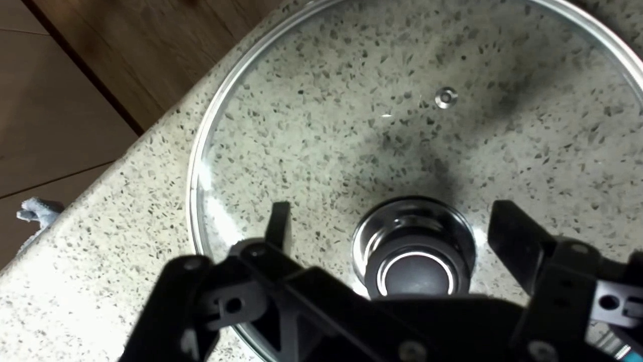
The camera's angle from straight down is 18°.
